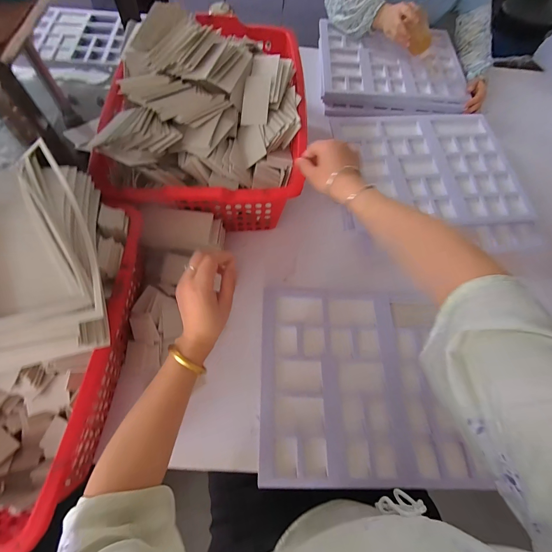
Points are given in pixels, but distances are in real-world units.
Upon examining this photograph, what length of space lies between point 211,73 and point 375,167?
41.4 cm

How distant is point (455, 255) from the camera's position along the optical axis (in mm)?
302

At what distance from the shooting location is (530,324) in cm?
23.1

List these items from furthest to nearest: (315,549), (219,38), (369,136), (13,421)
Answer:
(369,136) → (219,38) → (13,421) → (315,549)

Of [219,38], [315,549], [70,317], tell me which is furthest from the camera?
[219,38]

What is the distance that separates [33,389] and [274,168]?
0.54 meters

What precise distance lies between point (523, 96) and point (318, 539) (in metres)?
1.47

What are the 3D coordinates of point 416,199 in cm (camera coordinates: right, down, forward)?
(32.5, -17.5, 66.6)

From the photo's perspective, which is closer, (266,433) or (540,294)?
(266,433)

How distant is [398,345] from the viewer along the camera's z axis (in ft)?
1.85

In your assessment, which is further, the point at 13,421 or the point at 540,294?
the point at 540,294

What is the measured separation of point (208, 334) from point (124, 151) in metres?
0.36

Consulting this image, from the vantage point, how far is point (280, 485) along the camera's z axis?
0.44 metres

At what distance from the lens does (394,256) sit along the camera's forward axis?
36.4 cm

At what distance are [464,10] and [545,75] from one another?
1.154ft

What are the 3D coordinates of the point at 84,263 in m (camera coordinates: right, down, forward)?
(-0.241, -0.015, 0.342)

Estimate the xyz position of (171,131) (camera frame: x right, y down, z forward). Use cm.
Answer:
(-18.6, -25.3, 49.6)

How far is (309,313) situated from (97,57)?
100.4 centimetres

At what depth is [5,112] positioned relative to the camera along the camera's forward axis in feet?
1.15

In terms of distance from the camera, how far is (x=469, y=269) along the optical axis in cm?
29.1

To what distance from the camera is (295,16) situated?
1712mm

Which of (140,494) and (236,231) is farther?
(236,231)

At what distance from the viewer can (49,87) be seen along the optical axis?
567mm
